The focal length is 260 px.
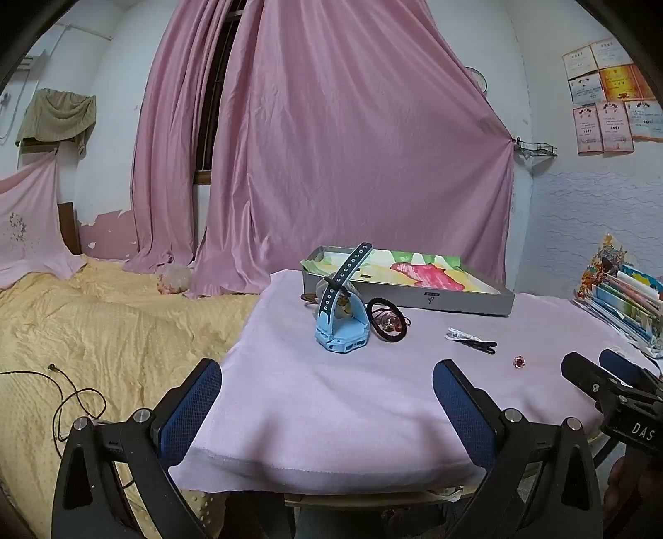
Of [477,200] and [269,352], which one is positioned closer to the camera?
[269,352]

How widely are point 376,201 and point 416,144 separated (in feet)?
1.225

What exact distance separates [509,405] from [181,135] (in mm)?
1607

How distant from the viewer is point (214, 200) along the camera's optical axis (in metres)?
1.072

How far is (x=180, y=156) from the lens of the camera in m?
1.096

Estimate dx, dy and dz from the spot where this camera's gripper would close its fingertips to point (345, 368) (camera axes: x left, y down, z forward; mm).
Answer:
(-16, 37, 91)

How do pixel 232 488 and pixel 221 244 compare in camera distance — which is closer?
pixel 232 488

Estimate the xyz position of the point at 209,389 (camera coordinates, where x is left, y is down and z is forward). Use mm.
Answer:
(49, 42, 93)

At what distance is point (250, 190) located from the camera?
103.6 centimetres

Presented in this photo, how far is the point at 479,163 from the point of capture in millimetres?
1044

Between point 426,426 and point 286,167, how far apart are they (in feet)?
3.695

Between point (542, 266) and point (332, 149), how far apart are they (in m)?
1.322

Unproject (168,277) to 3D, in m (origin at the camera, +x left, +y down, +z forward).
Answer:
(0.801, -0.057, 1.099)

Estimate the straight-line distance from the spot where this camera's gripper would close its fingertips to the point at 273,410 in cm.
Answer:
7.5

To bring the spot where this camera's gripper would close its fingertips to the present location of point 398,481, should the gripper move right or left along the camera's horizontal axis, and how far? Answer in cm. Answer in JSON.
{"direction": "right", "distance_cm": 4.5}

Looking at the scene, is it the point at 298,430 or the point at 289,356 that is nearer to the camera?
the point at 298,430

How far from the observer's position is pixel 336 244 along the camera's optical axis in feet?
3.778

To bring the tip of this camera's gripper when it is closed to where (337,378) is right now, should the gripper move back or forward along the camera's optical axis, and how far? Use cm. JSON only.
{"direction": "forward", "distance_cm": 7.6}

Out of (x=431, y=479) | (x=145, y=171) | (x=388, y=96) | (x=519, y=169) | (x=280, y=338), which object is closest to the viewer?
(x=431, y=479)

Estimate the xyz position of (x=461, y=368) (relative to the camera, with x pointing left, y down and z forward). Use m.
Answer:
(-0.136, 0.082, 0.227)

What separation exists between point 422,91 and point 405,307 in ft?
4.036

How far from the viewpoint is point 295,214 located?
3.605ft

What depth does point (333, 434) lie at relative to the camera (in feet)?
0.499

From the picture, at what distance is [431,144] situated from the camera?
3.413 feet

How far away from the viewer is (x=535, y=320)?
347 mm

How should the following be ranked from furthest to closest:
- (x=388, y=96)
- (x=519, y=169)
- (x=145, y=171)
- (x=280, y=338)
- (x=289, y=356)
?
(x=145, y=171), (x=519, y=169), (x=388, y=96), (x=280, y=338), (x=289, y=356)

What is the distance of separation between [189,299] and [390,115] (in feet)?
4.100
